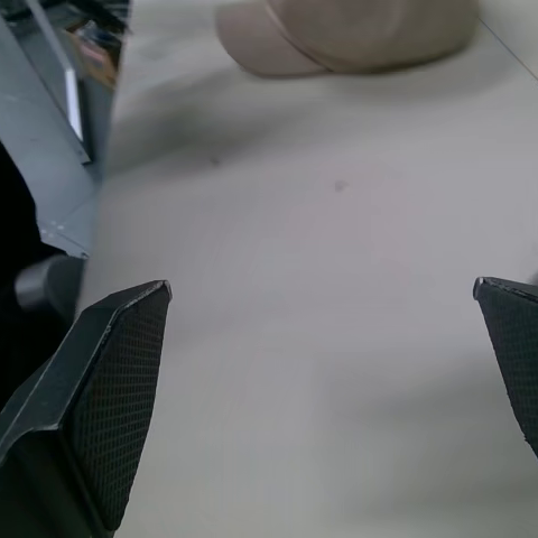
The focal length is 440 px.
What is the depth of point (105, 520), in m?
0.07
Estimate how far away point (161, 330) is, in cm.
9.6
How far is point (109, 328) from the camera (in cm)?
7.1
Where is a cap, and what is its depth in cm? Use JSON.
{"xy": [352, 33], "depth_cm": 38.6}
